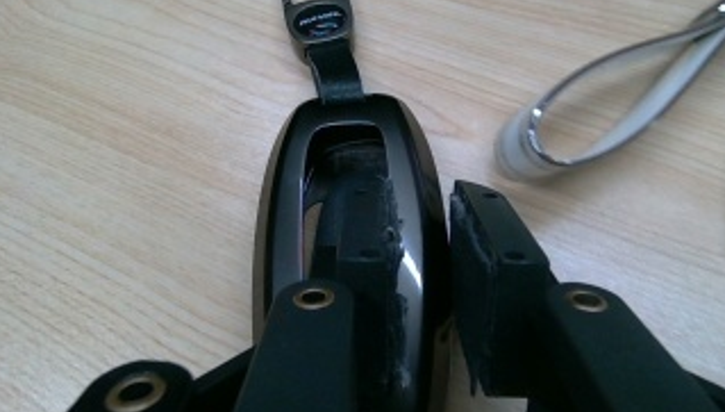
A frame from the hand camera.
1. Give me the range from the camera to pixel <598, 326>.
The depth is 0.064 m.
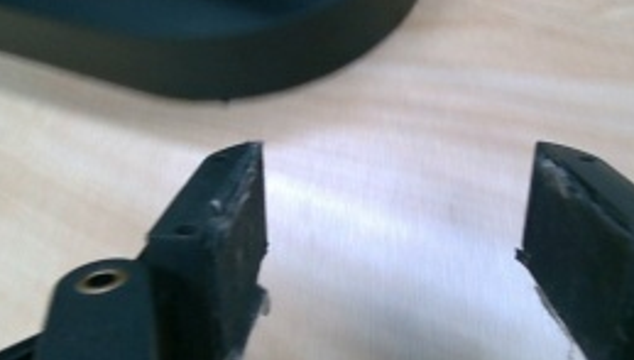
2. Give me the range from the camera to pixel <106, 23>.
The depth is 0.207 m.
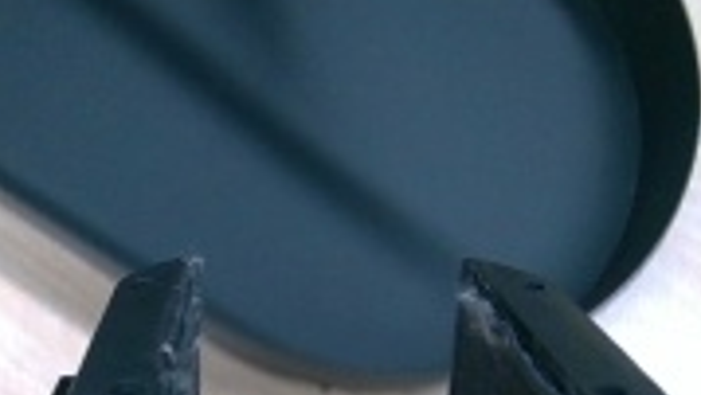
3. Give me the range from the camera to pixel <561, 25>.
The depth is 0.254 m.
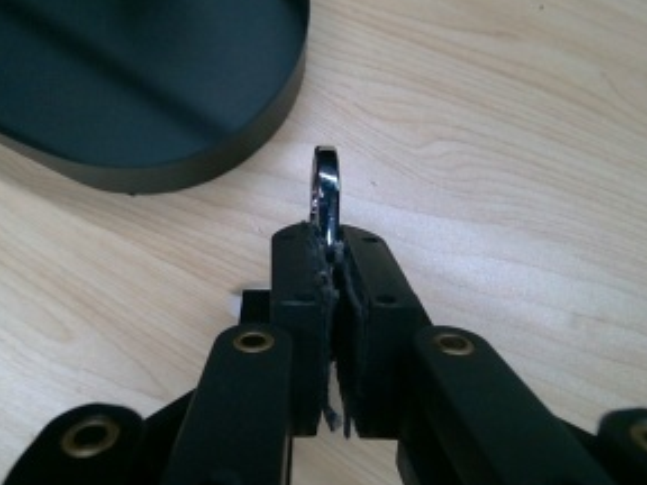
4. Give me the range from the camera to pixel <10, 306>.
The depth is 0.199 m.
